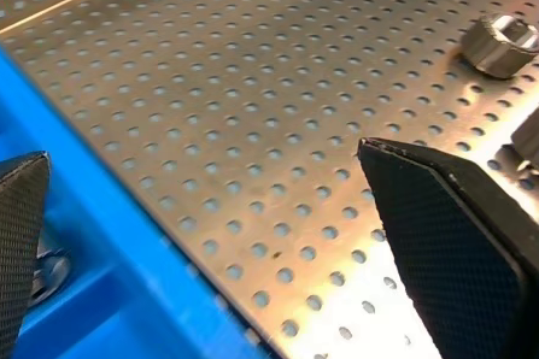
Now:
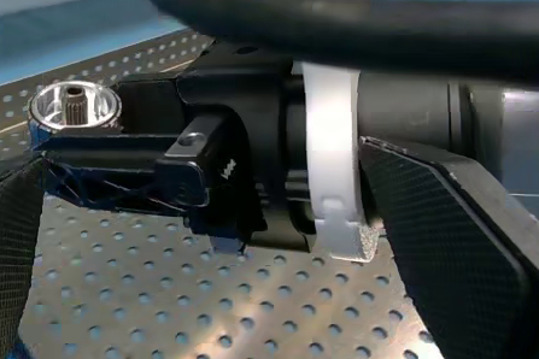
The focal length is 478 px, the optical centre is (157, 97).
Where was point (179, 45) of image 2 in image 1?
out of view
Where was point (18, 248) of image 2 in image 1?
on the gripper
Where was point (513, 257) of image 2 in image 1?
on the gripper
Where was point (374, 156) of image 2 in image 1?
on the gripper
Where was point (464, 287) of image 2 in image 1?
on the gripper
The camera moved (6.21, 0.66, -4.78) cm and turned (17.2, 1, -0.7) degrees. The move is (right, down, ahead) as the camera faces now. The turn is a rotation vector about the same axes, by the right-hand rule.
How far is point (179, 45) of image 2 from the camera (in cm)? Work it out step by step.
Match in image 1: out of view, so can't triangulate
Depth ≈ 50.6 cm
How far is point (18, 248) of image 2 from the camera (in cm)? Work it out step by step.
Match in image 1: it moves with the camera, so can't triangulate
Depth ≈ 8.6 cm
